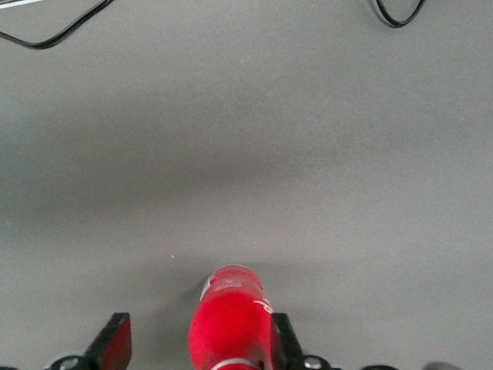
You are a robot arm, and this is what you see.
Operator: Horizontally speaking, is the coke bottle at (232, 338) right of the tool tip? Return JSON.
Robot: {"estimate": true}
